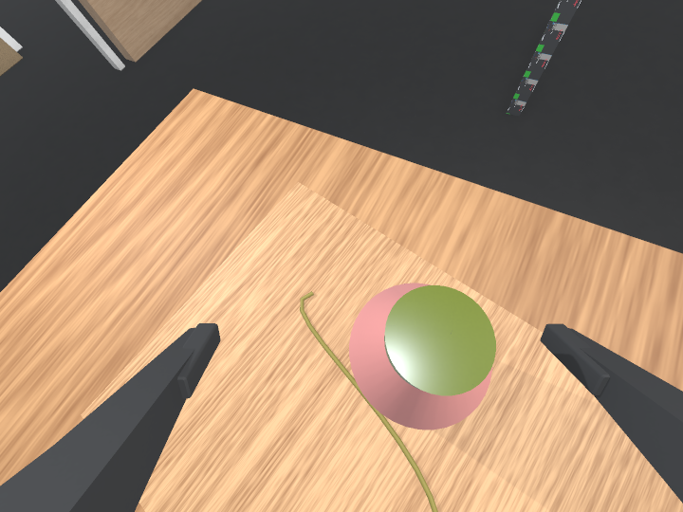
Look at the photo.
**how far between the point at (88, 411) and the bottle at (424, 353)
[cm] Say it as you would aloud.**
Thirty centimetres

**Figure out the depth difference between the point at (240, 50) and the closer point at (88, 411)
[cm] Say it as you would aloud.**
One hundred nineteen centimetres

**What's the range from the camera to the point at (100, 161), in cm? Say it as you would aloud.**
One hundred twenty-five centimetres

**Does the bottle at (424, 353) fall at a range of less than 20 centimetres from the camera?**
Yes

**Tell me how far into the scene the point at (596, 279) sits, measured from the camera. [cm] Say it as you would aloud.**
Twenty-three centimetres

**Give me the depth of the point at (59, 201). [cm] Say it as you would aloud.**
One hundred nineteen centimetres

